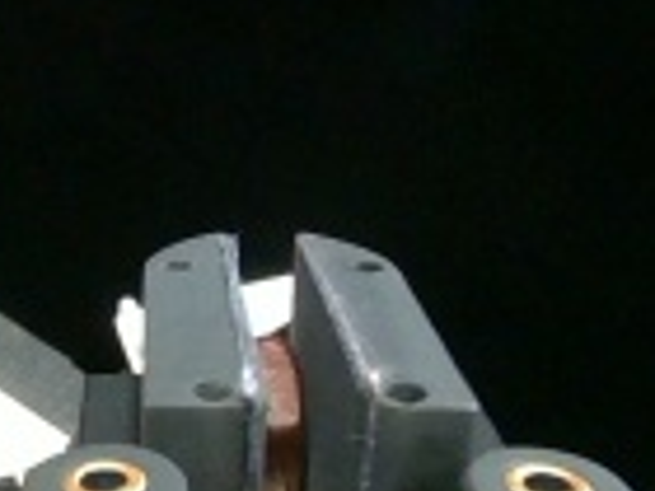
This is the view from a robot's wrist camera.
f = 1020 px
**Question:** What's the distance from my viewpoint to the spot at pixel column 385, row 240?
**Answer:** 1297 millimeters

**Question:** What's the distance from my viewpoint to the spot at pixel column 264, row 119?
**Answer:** 1276 millimeters

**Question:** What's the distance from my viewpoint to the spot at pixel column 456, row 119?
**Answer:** 1232 millimeters

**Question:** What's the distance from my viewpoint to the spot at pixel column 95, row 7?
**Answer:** 1265 millimeters

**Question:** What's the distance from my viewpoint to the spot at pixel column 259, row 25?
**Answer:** 1239 millimeters

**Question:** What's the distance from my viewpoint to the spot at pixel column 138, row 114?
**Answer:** 1302 millimeters

